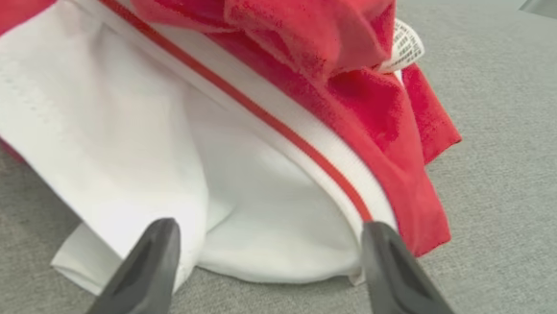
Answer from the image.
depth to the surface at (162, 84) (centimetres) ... 15
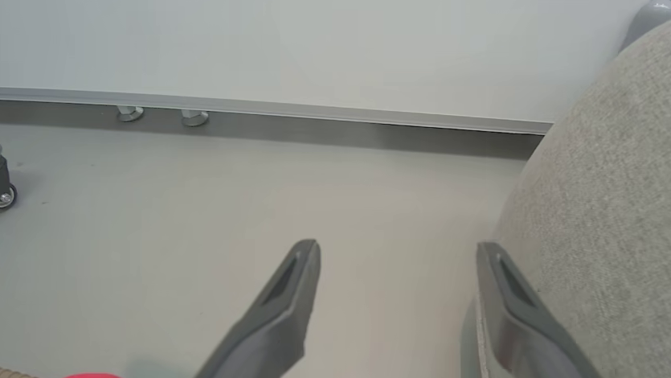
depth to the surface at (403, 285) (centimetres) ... 42
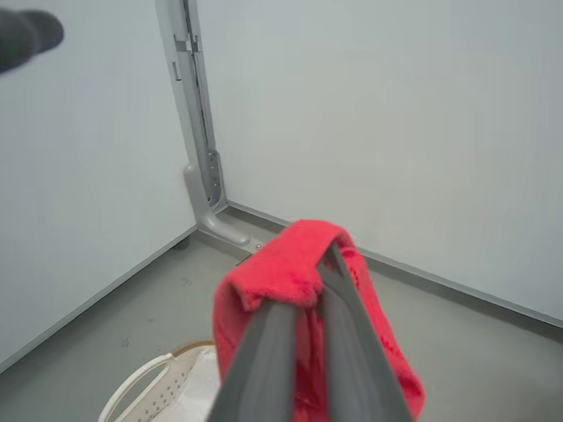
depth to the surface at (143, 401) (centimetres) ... 39
